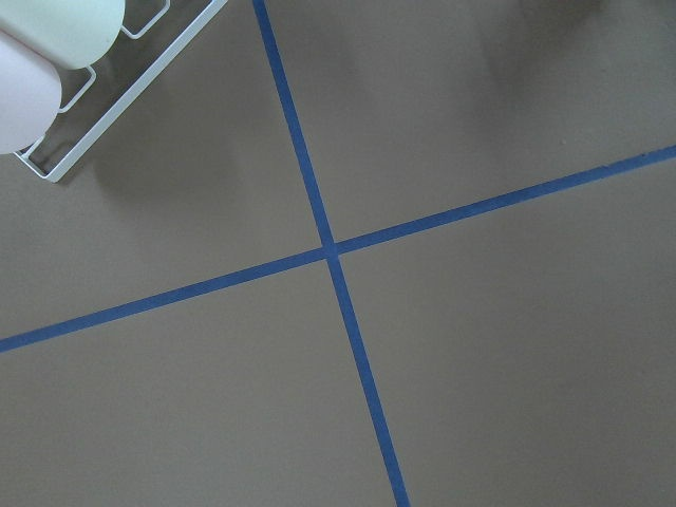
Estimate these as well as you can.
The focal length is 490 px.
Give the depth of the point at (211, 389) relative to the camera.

It's about 15.2 inches away.

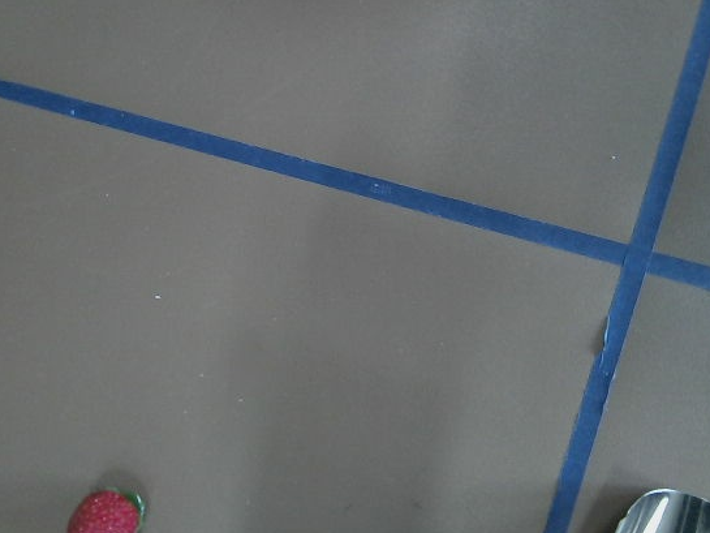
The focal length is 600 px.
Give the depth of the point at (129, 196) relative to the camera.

It's about 12.1 inches away.

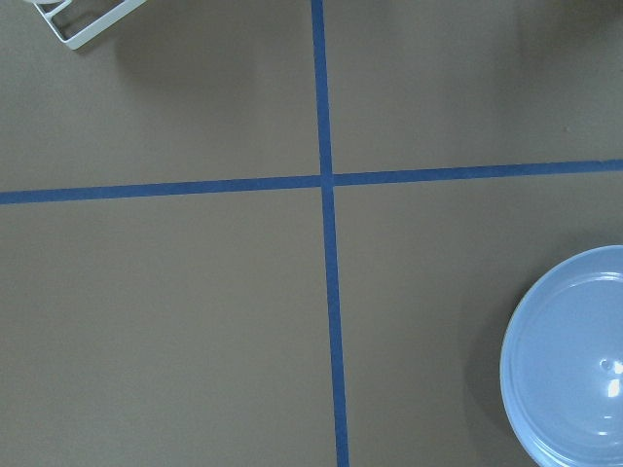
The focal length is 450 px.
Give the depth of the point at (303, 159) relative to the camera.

It's about 14.7 inches away.

